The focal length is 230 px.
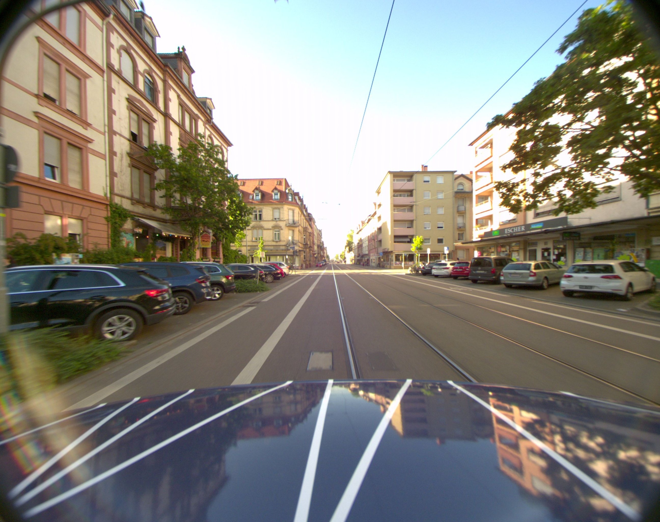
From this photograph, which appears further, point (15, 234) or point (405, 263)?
point (405, 263)

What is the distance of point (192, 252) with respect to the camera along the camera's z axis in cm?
1730

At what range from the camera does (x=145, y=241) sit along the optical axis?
15775 millimetres

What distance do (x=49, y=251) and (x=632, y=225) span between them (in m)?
26.7

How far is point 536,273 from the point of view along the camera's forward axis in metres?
11.6

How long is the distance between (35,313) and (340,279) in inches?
695

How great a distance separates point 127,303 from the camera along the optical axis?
4.63 meters

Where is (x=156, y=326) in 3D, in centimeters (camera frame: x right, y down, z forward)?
(-370, 134, 491)

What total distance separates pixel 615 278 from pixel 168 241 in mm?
24186

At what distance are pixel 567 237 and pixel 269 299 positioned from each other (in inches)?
789

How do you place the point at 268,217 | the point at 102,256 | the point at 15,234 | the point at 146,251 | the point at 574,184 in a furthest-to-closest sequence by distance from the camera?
1. the point at 268,217
2. the point at 146,251
3. the point at 102,256
4. the point at 574,184
5. the point at 15,234

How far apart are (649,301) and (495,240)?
1488 centimetres

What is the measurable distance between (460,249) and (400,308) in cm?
4148

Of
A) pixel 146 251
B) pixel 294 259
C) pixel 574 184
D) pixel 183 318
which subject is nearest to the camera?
pixel 183 318

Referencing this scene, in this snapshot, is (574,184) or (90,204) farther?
(90,204)

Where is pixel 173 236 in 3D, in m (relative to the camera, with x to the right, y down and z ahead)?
(-10.48, -1.81, 15.36)

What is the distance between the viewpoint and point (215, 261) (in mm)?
20672

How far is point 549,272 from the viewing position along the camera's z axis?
1191cm

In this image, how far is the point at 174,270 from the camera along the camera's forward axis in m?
7.19

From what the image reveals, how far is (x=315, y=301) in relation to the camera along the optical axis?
385 inches

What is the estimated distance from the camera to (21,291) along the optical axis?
12.5ft

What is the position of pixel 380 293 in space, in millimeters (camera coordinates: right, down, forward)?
(2434, 1502, 11554)
